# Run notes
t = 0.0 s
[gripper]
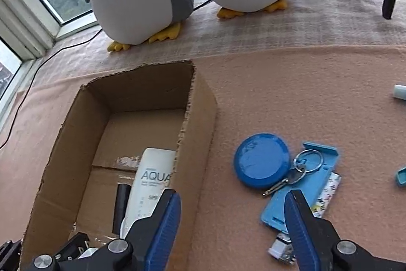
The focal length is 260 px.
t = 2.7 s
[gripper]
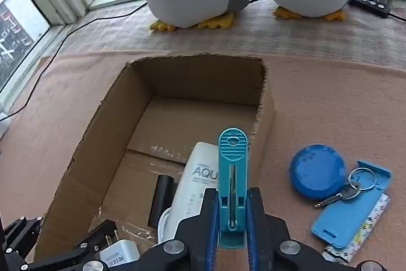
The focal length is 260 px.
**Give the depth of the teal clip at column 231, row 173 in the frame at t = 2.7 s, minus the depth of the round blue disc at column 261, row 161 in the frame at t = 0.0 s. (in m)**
-0.104 m

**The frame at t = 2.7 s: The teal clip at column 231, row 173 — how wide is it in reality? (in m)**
about 0.013 m

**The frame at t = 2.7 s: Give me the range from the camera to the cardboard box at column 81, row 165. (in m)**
about 0.238 m

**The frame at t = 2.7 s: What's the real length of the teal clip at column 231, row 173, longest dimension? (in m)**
about 0.057 m

